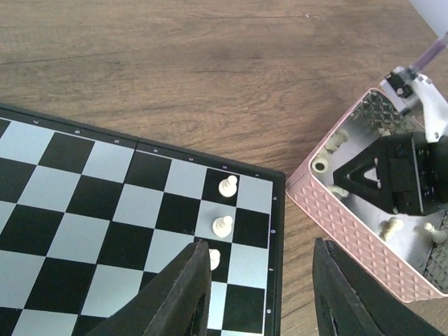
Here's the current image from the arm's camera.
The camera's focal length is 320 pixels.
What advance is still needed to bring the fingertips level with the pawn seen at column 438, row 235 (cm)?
19.5
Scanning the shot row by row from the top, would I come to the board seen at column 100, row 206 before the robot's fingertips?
yes
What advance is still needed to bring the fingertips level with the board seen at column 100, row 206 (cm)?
12.6
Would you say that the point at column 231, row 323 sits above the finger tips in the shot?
no
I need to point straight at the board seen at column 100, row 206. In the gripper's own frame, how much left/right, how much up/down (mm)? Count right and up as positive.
[-123, -72]
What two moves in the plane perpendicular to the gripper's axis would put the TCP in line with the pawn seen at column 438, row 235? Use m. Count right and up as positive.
[+0.193, -0.160]
